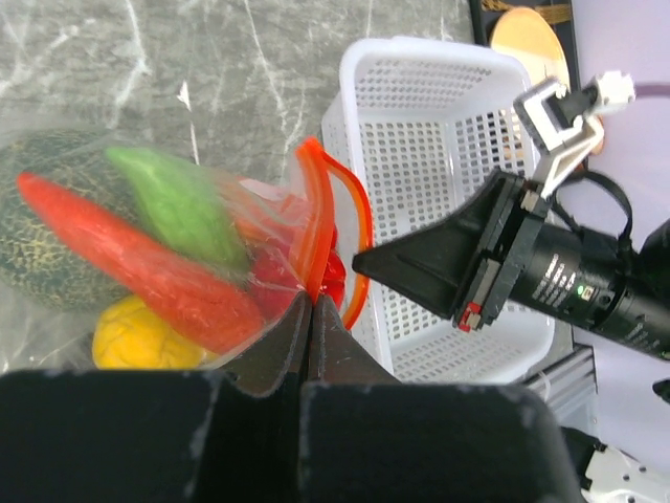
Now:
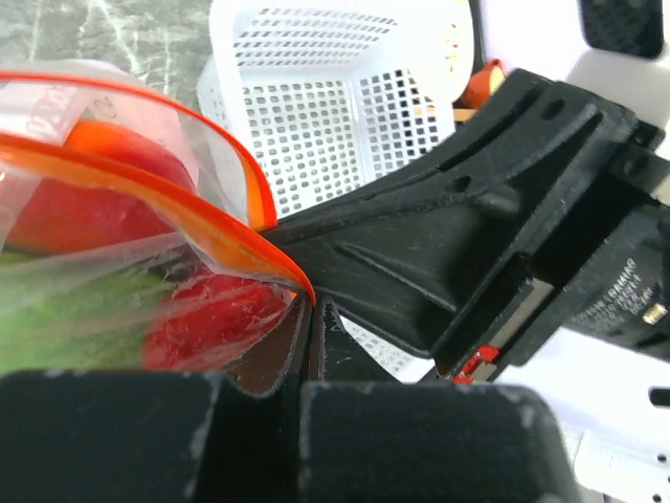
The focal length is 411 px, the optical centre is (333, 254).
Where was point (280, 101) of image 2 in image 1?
[385, 136]
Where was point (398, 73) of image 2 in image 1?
[490, 116]
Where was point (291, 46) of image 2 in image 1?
[398, 91]
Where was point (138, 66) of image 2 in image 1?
[282, 105]
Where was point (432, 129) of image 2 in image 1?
[520, 165]
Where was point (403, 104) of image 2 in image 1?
[493, 142]
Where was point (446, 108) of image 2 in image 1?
[531, 147]
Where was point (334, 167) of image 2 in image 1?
[427, 194]
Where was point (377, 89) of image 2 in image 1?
[470, 130]
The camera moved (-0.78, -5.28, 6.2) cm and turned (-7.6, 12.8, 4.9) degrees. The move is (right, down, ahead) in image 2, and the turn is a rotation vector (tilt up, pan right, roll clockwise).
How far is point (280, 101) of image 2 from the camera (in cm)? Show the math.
Same point in image 1: (385, 136)
Lens distortion: small
Without the rotation = (385, 136) rotated by (7.6, -12.8, -4.9) degrees = (280, 74)
Parallax in y = 74 - 101 = -27 px
Pixels from centre = 74 - 254 = -180 px
Depth = (focal length × move down - pixels from centre × move ahead) / parallax = (411 × (-5.28) - (-180) × 6.2) / (-27) = (-2170.08 - (-1116)) / (-27) = -1054.08 / (-27) = 39.0 cm
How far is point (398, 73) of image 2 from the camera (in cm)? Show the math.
Same point in image 1: (490, 116)
Lens distortion: small
Without the rotation = (490, 116) rotated by (7.6, -12.8, -4.9) degrees = (383, 52)
Parallax in y = 52 - 73 = -21 px
Pixels from centre = 52 - 254 = -202 px
Depth = (focal length × move down - pixels from centre × move ahead) / parallax = (411 × (-5.28) - (-202) × 6.2) / (-21) = (-2170.08 - (-1252.4)) / (-21) = -917.68 / (-21) = 43.7 cm
